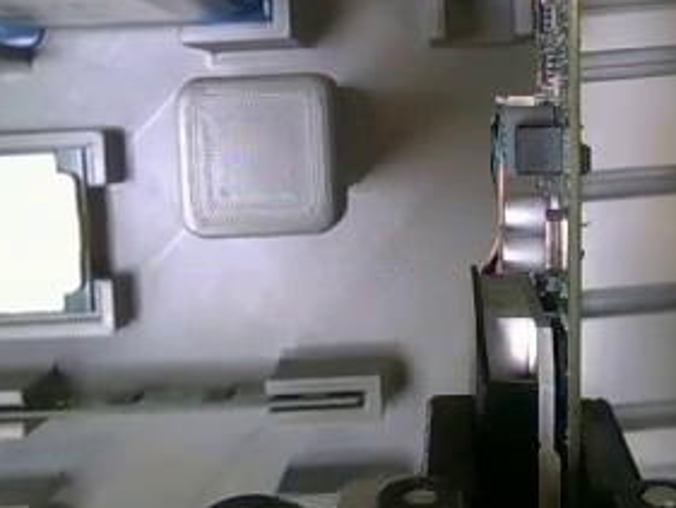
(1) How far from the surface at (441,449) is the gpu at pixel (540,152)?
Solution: Approx. 5.0 centimetres
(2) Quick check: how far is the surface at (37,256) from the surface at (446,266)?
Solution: Approx. 12.9 centimetres
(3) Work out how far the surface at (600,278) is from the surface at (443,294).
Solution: Approx. 5.3 centimetres
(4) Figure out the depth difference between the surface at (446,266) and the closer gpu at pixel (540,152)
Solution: Approx. 15.7 centimetres
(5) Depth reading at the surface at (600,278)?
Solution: Approx. 31.3 centimetres
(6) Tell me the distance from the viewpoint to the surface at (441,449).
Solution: Approx. 14.2 centimetres
